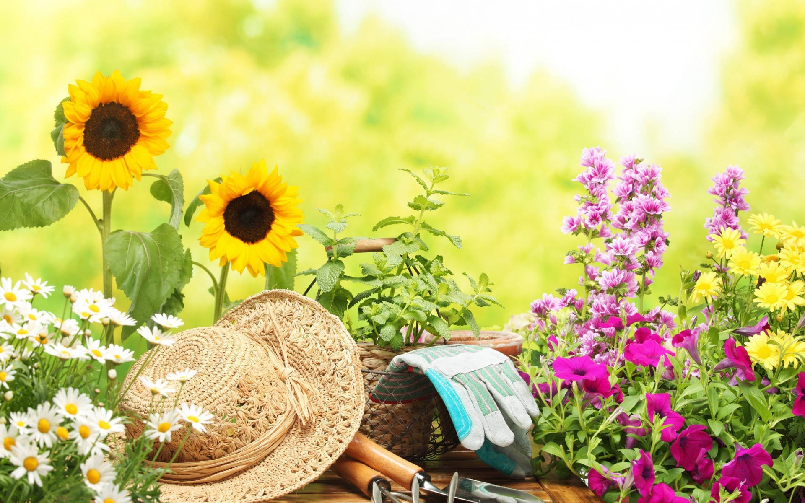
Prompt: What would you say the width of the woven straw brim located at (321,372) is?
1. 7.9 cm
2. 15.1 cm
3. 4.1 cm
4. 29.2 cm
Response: 4.

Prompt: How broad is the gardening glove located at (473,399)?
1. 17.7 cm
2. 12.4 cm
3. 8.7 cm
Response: 2.

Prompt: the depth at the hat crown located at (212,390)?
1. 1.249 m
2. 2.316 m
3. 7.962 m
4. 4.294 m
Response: 1.

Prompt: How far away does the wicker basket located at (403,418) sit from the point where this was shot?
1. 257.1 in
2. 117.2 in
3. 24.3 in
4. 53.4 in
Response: 4.

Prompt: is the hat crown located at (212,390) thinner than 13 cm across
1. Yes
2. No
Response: 2.

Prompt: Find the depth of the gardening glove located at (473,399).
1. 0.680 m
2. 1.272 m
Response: 2.

